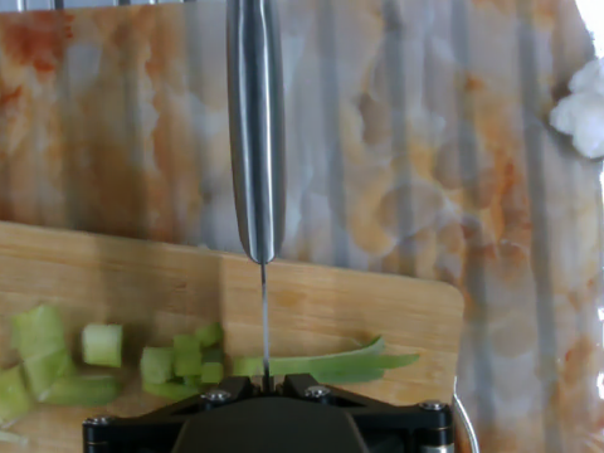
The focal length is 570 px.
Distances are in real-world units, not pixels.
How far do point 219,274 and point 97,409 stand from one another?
104 millimetres

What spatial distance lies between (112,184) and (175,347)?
0.11 m

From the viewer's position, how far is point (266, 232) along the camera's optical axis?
6.90 inches

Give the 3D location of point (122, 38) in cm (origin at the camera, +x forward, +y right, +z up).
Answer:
(34.0, -10.8, 11.3)

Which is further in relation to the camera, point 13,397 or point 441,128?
point 441,128

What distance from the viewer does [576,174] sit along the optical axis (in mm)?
354

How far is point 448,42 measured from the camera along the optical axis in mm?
351

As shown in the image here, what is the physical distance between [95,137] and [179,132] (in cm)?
5.1

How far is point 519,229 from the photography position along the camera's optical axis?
0.35m

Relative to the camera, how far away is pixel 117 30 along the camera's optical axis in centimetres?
34.0

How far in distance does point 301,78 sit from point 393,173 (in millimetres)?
80

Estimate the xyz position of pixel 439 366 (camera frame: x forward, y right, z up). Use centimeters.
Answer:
(33.3, 8.0, -8.1)

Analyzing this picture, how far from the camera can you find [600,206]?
35.5cm

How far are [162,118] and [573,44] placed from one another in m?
0.25

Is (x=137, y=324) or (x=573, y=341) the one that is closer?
(x=137, y=324)

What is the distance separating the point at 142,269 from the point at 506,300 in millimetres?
218

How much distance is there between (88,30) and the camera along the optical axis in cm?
33.9

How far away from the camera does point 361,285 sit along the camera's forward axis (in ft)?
1.09

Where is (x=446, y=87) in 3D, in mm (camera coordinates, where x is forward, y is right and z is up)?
(350, 87, 84)

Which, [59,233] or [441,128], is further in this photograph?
[441,128]

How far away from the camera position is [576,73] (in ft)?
1.12
